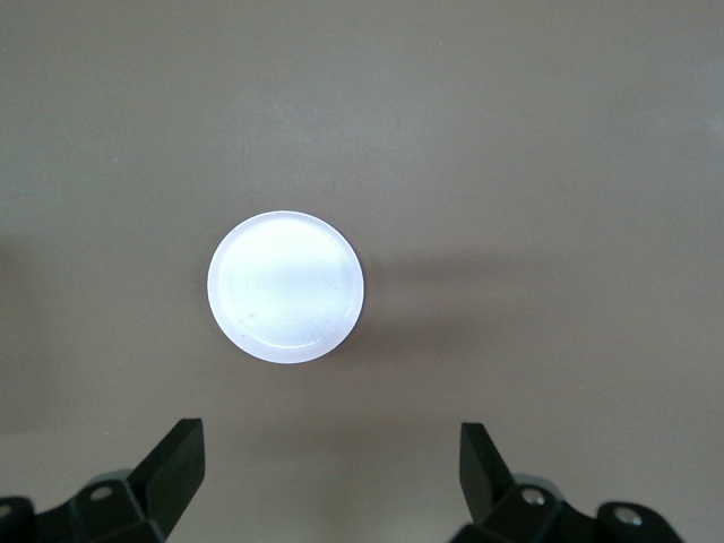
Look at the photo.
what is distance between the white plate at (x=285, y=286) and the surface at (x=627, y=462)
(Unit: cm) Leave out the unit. 50.5
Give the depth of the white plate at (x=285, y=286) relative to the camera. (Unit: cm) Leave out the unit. 53.2
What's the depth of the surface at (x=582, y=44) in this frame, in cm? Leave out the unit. 49.2
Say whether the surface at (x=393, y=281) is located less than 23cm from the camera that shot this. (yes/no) No
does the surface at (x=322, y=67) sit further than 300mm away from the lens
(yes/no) Yes
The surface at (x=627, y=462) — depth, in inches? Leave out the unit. 22.7
